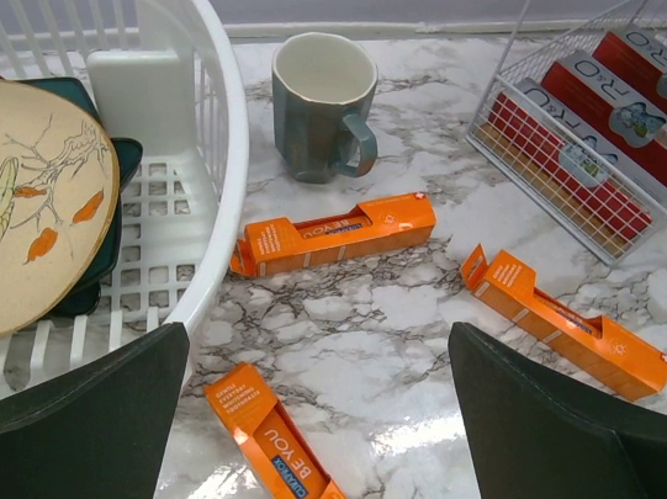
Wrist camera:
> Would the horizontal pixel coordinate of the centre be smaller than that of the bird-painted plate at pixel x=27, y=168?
no
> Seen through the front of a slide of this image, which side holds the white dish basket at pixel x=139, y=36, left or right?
left
